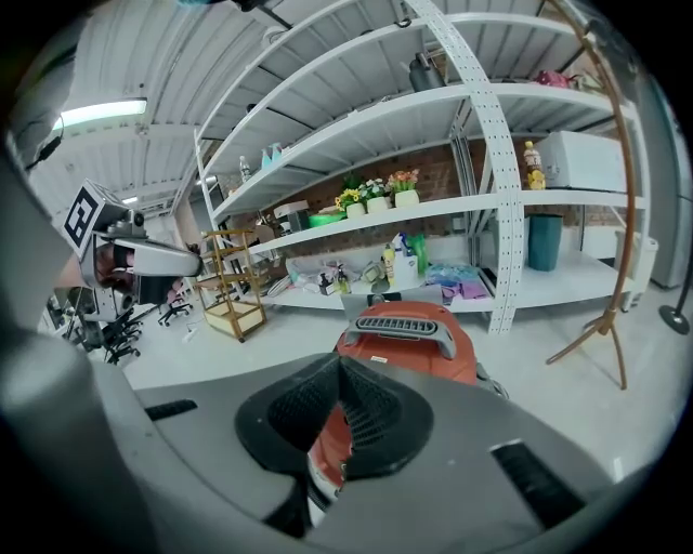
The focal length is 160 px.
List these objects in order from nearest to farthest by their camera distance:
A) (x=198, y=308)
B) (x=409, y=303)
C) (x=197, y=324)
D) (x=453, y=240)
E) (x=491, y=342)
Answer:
(x=409, y=303) → (x=491, y=342) → (x=453, y=240) → (x=197, y=324) → (x=198, y=308)

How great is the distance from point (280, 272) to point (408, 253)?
1.213 m

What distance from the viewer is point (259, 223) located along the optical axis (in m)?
0.983

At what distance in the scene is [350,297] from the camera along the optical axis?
0.466 metres

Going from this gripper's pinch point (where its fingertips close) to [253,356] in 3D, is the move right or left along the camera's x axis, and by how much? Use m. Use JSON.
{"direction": "left", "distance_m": 0.545}

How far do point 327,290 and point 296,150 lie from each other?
0.798 metres

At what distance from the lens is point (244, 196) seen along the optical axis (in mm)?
1065

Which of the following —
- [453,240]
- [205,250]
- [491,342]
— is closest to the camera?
[491,342]

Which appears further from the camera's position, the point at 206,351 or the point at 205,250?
the point at 205,250

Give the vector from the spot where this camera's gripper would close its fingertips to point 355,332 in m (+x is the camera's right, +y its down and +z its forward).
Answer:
(0.026, 0.025, 0.117)

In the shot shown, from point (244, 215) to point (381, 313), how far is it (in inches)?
93.39

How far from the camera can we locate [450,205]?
0.507 m

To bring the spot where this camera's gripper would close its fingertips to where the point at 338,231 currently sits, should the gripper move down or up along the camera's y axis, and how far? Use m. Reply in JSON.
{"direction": "up", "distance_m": 0.268}

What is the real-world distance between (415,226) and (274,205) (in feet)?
4.694

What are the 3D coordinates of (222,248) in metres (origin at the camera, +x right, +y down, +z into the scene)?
(-1.146, -0.274, 1.366)

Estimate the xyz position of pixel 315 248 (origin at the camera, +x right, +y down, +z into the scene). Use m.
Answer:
(-0.274, -0.293, 1.662)

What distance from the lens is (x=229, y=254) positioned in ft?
4.243

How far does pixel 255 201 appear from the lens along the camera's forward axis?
1.333m

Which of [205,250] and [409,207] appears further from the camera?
[205,250]

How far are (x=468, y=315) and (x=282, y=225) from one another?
4.131ft

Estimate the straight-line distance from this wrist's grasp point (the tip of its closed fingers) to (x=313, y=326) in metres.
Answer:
1.048

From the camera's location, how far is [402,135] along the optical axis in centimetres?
72.2

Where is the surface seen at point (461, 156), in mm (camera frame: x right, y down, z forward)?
(764, -772, 775)

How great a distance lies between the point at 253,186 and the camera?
95.6 cm

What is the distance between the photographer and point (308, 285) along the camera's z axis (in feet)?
3.787

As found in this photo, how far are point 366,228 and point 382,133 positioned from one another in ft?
2.467

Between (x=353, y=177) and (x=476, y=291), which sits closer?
(x=476, y=291)
